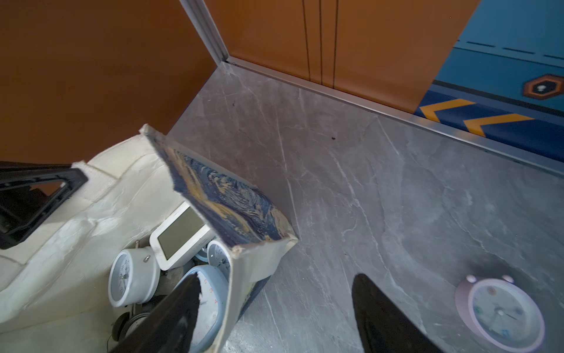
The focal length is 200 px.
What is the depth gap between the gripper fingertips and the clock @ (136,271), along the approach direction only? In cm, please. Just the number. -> 15.1
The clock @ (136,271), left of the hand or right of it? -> left
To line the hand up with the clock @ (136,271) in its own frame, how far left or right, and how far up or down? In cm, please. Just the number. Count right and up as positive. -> (-22.5, -18.3)
